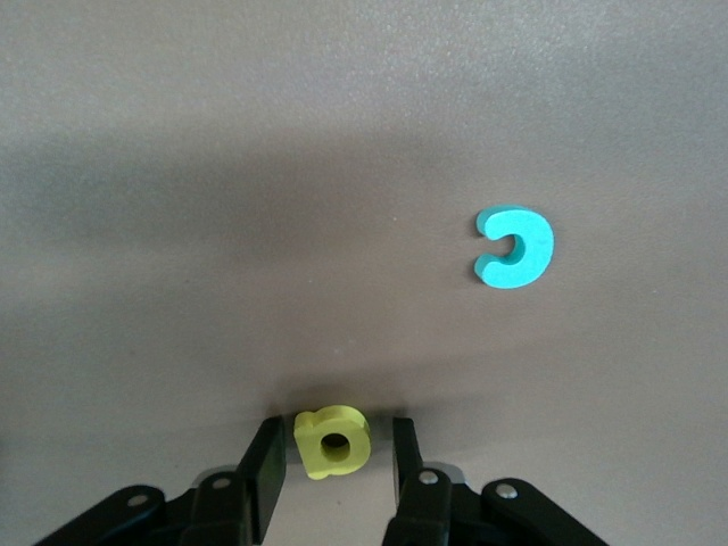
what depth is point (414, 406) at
15.4 cm
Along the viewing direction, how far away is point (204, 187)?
12.5 cm
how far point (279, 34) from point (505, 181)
7.4 cm
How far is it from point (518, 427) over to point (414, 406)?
4.0 cm
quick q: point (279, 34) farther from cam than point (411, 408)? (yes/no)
No
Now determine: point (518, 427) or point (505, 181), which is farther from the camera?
Point (518, 427)
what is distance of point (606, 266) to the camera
14.1 cm
